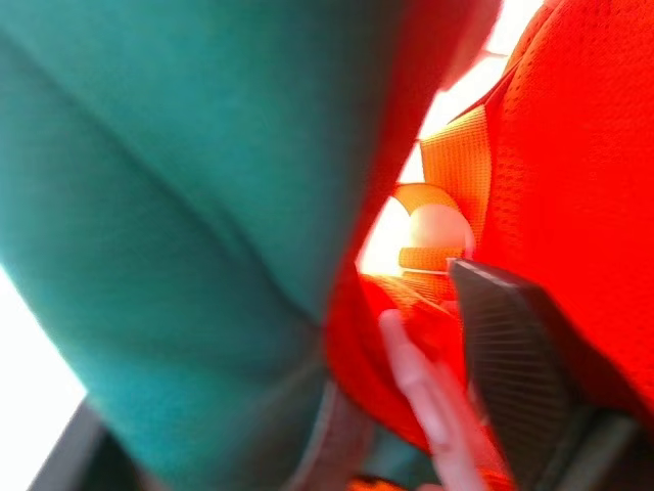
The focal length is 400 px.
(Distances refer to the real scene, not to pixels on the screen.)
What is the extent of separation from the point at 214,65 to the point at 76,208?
27 mm

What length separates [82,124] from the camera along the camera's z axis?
0.172ft

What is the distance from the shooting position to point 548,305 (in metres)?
0.072

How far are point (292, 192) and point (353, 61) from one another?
0.070 ft

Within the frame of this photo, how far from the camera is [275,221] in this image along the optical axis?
0.211 feet

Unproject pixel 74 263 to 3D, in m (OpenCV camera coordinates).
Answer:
(-0.035, 0.003, 0.056)

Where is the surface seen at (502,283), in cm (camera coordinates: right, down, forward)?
(3.6, 0.8, 7.9)

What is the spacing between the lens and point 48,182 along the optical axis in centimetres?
5.3

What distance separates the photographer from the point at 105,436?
0.058m

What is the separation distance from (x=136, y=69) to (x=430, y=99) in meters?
0.051

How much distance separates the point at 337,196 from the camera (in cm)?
6.9

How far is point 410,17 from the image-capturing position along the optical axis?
60 mm

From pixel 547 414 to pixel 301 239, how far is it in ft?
0.161

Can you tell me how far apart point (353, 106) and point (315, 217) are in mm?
19

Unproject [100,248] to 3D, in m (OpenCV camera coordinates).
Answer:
(-0.031, 0.000, 0.056)

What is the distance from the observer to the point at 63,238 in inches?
2.17

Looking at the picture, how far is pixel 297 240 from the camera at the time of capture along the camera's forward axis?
2.67 inches
